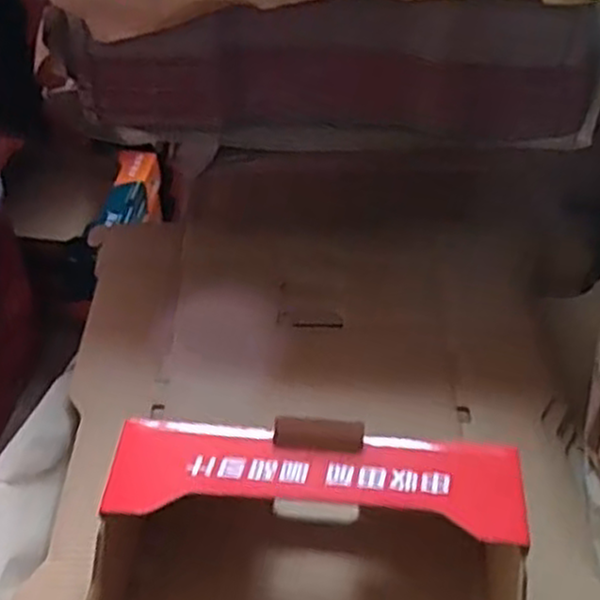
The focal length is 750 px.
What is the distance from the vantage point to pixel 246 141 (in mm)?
914

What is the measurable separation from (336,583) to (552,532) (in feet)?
0.617

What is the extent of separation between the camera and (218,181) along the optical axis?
1016 millimetres

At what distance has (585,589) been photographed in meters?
0.576

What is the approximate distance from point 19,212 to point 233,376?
51.21 inches

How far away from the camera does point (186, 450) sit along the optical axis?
0.538 metres

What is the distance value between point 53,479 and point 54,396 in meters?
0.083

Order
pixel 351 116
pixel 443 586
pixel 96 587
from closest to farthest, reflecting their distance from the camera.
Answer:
pixel 96 587 < pixel 443 586 < pixel 351 116

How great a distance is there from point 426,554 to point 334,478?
0.129 metres

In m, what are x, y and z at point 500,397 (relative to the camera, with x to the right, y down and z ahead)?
(0.193, 0.095, 0.717)

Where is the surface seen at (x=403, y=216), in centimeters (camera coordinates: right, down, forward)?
(12.4, -9.9, 91.5)

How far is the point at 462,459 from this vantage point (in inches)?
21.14

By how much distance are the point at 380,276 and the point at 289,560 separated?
0.382m

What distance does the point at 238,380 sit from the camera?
72.7 centimetres

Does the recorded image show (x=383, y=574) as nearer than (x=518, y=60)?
Yes

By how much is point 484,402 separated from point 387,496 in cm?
22.9

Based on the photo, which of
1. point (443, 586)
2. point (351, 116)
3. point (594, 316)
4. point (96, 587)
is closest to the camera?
point (96, 587)

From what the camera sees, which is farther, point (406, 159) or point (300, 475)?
point (406, 159)

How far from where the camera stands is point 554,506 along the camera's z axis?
25.02 inches

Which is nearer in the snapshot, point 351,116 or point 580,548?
point 580,548

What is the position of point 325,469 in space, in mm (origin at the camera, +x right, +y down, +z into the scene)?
(18, 122, 532)

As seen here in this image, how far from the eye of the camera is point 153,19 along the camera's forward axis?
0.765 m

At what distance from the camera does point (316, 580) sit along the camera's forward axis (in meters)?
0.580
